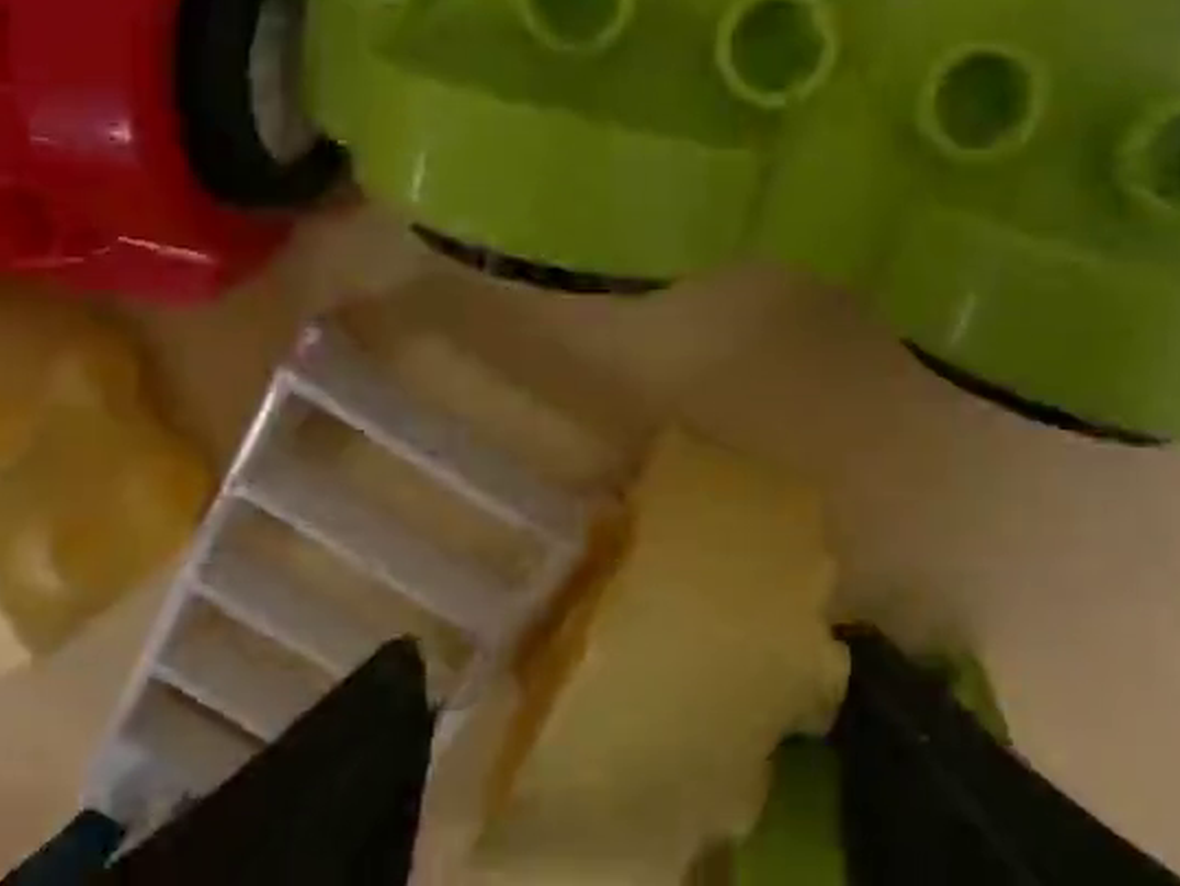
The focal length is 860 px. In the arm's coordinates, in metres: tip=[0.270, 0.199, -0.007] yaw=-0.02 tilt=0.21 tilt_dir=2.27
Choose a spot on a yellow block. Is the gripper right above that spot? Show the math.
Yellow block: at (687, 634)
Where the gripper would land: (632, 678)
Offset right in the image ≈ 0.006 m
Offset up in the image ≈ 0.011 m
Image right, in the arm's axes = (cos(yaw), sin(yaw)) = (cos(-0.02), sin(-0.02)) = (1.000, -0.020)
Image up, in the arm's axes = (-sin(yaw), cos(yaw)) = (0.020, 1.000)
Move = offset right × image right + offset up × image up = 0.006 × (1.000, -0.020) + 0.011 × (0.020, 1.000) = (0.006, 0.011) m
New position = tip + move = (0.270, 0.199) + (0.006, 0.011) = (0.276, 0.210) m
Length of the move = √(0.006² + 0.011²) = 0.013 m
Lined up (within 0.02 m)? 0.013 < 0.02, so yes
